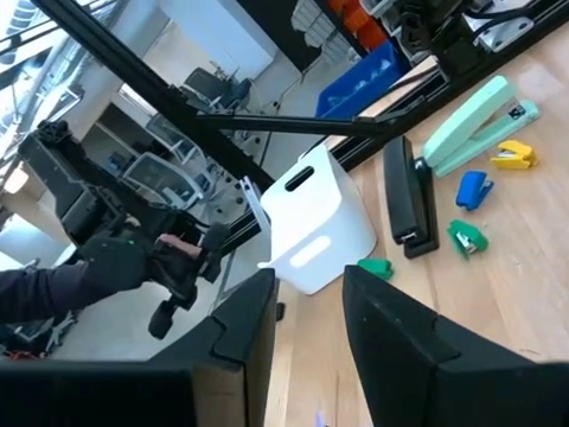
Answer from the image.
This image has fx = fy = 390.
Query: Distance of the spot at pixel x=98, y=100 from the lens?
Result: Close to 177.3 inches.
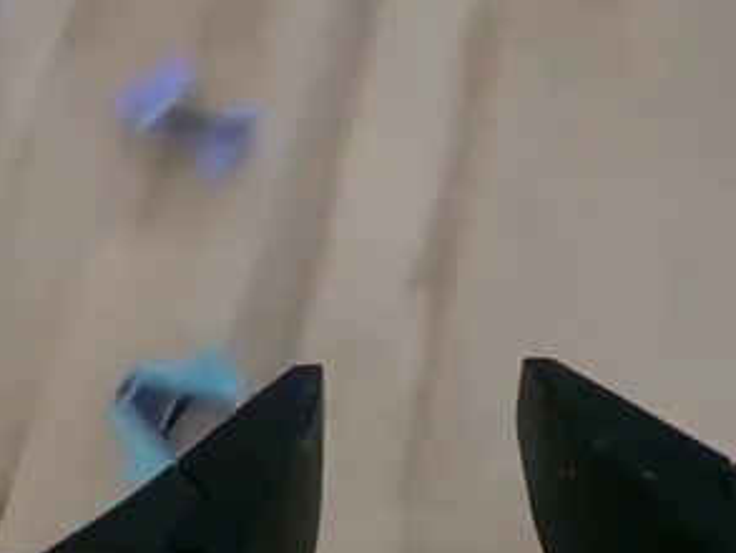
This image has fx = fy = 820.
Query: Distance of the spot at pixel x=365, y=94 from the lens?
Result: Close to 12.3 inches.
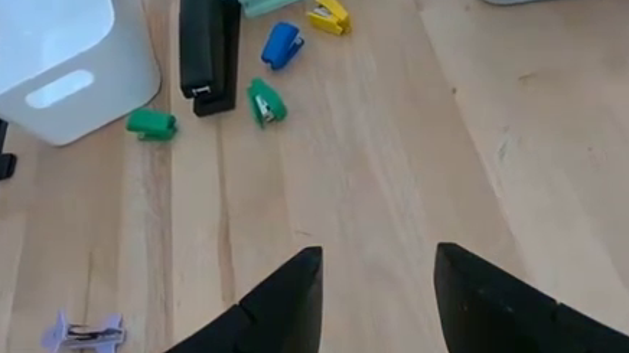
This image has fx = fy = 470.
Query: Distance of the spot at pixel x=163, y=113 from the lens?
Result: Close to 15.8 inches.
